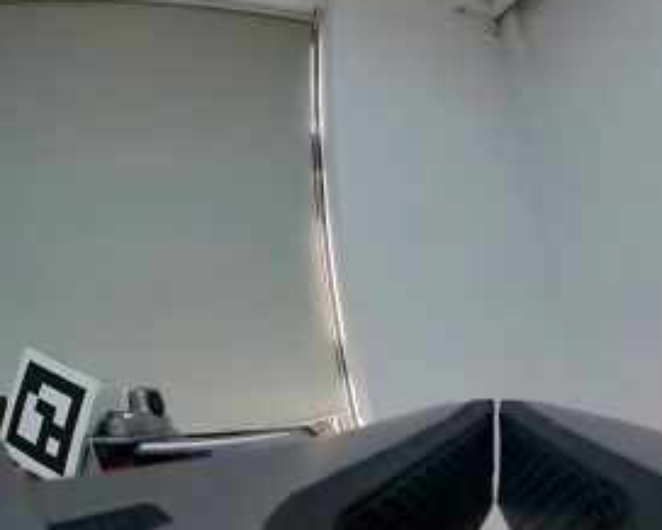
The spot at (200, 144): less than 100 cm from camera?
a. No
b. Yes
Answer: a
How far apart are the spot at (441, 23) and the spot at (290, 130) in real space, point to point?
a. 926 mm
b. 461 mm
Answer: a
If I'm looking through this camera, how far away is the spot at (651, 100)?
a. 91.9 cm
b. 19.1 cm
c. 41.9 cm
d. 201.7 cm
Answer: a
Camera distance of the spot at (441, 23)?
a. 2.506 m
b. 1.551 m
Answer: b
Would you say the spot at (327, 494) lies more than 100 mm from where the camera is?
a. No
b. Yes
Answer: a
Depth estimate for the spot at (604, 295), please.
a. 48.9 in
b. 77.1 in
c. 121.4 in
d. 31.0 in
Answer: a
